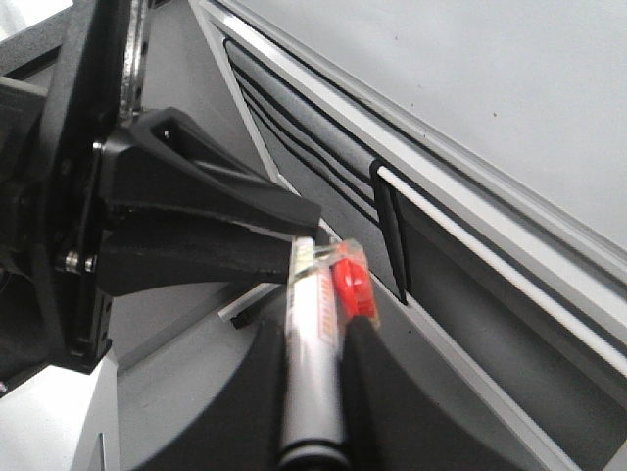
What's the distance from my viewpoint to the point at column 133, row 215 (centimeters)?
17.0cm
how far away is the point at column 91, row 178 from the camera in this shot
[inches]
6.3in
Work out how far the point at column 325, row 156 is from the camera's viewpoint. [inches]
24.7in
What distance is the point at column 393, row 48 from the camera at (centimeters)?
34.0cm
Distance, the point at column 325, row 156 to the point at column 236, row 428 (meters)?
0.569m
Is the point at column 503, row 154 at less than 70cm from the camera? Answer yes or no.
Yes
